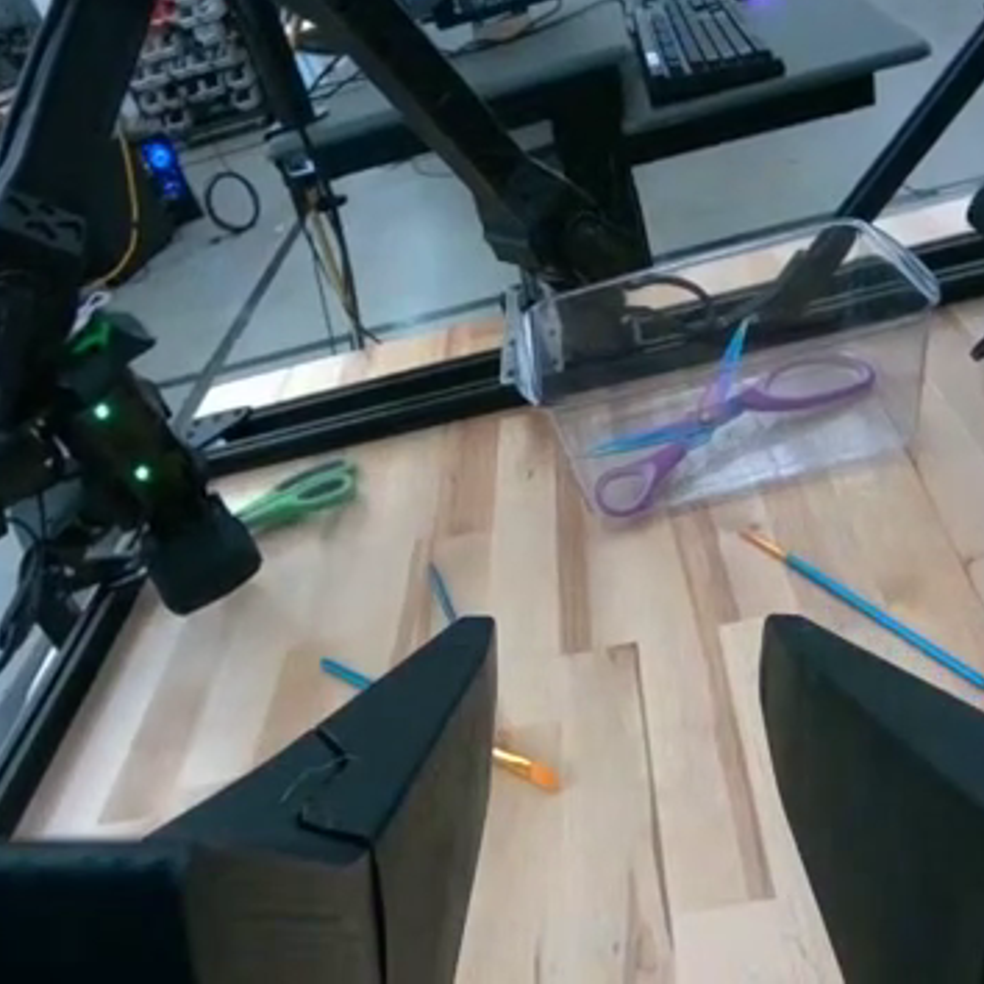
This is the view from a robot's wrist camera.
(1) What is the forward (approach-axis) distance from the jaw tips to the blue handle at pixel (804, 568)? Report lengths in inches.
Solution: 14.2 in
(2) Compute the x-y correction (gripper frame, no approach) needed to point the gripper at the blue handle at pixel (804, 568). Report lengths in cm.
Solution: Right: 13.1 cm, down: 15.6 cm
